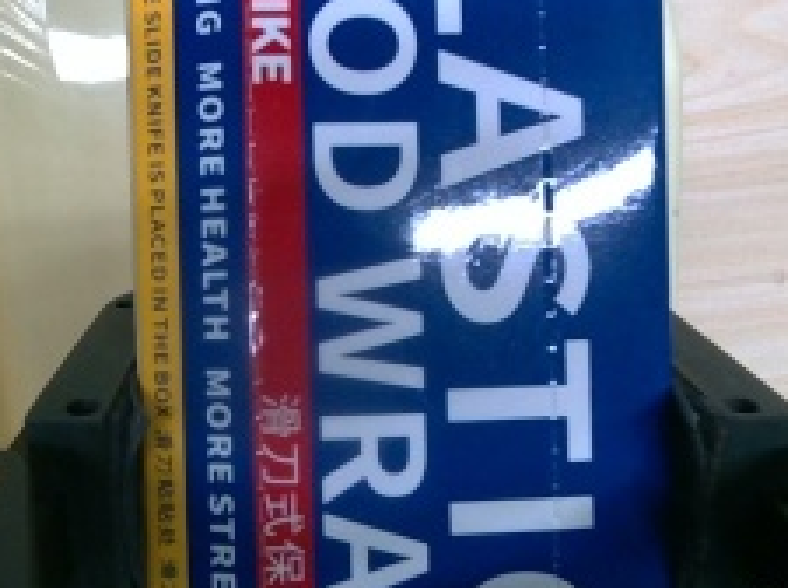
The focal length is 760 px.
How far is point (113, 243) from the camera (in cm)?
25.7
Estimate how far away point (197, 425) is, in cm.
7.8
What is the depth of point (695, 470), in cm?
7.5
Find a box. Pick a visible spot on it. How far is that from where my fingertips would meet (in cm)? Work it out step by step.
Where the fingertips would meet: at (369, 341), depth ~ 11.4 cm
Box: at (401, 124), depth ~ 7.8 cm
Ahead = object depth - fingertip depth = 7.8 - 11.4 = -3.6 cm
Right of the fingertips ~ 0.0 cm
Down from the fingertips ~ -2.5 cm
Straight-line distance = sqrt(ahead**2 + right**2 + down**2) = sqrt((-3.6)**2 + 0.0**2 + (-2.5)**2) = 4.4 cm
